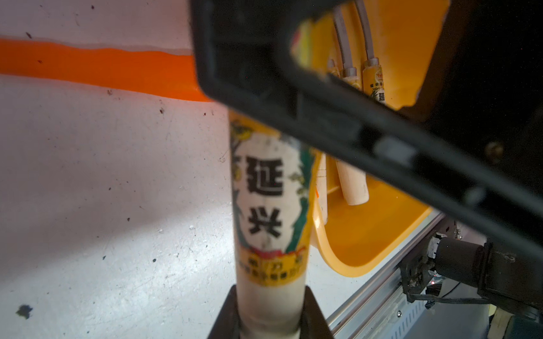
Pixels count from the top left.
Quick sanity check: the point at <417, 296> more than 20 cm out from the camera? Answer yes or no.

yes

From where this photo was taken, how far away is the point at <44, 75> in cm? No need to be exact.

11

The point at <32, 133> from the point at <169, 210>, distance in cm? No need to be exact.

8

From where this photo was taken, how far away is the point at <169, 210> in cm? No need to be exact.

16

